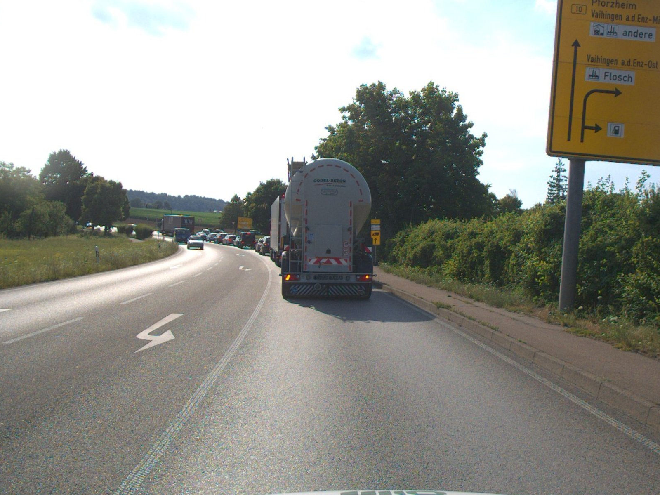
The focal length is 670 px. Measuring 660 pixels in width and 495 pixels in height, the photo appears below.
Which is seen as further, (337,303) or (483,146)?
(483,146)

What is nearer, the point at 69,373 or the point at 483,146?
the point at 69,373

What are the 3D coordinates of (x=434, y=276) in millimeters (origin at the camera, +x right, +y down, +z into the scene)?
(3856, 1035, 24510)

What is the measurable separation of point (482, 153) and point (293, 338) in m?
40.6

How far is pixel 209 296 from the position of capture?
18295mm

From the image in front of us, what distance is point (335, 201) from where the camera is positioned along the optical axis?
1823cm

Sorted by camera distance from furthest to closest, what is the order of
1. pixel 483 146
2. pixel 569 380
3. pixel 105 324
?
pixel 483 146, pixel 105 324, pixel 569 380

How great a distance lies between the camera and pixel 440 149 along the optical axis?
46.1 metres

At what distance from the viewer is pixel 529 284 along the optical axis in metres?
16.2

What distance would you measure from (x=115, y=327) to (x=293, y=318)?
356 cm

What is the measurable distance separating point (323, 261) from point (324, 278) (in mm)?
469

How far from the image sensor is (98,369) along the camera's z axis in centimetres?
799

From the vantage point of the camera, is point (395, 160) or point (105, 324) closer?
point (105, 324)

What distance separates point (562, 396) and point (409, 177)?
36.7 meters

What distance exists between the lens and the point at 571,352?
869 centimetres

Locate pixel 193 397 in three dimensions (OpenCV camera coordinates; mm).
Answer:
(-1338, 1410, 6630)

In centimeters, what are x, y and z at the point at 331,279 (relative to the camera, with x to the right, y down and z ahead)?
(5, 82, 1802)

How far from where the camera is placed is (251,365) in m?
8.34

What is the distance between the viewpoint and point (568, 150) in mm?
12855

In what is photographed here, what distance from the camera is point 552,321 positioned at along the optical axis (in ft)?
40.4

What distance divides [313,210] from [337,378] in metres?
10.9

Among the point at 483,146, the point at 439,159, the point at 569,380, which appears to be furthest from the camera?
the point at 483,146

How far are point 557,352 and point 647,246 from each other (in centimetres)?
329
